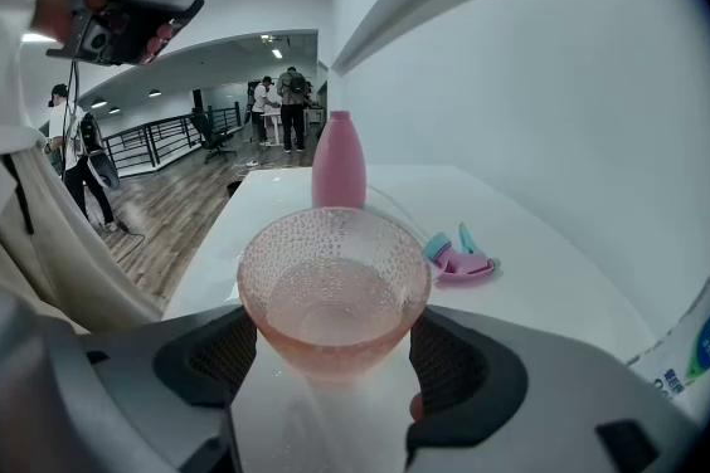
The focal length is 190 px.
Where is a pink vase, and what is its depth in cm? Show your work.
Position in the image: (339, 159)
Edges: (314, 159), (363, 159)
Apparent span = 363 − 314 = 49 px
Actual span ≈ 6.5 cm
Distance = focal length × actual span / apparent span = 190 × 6.5 / 49 = 25.2 cm
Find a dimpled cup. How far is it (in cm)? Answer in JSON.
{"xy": [334, 284], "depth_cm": 9.9}
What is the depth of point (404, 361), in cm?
11.6
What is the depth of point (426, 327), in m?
0.06
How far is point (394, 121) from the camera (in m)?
1.02
